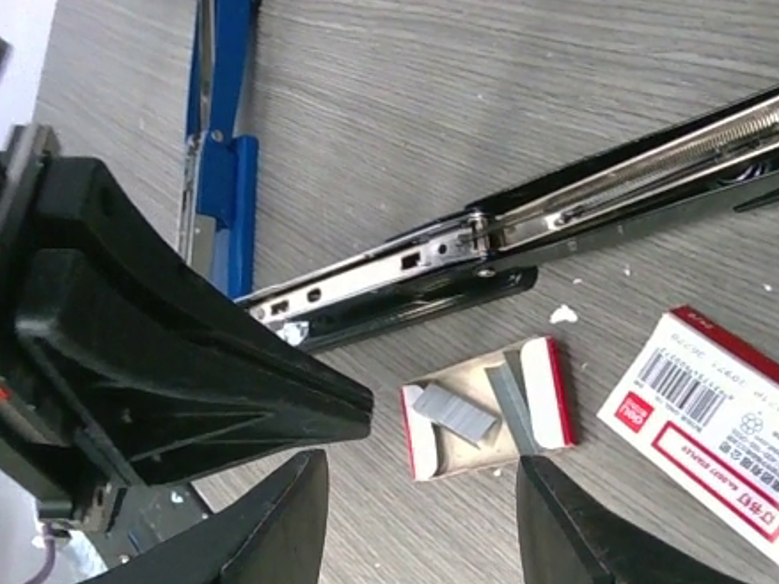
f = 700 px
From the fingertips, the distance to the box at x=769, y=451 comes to ten centimetres.
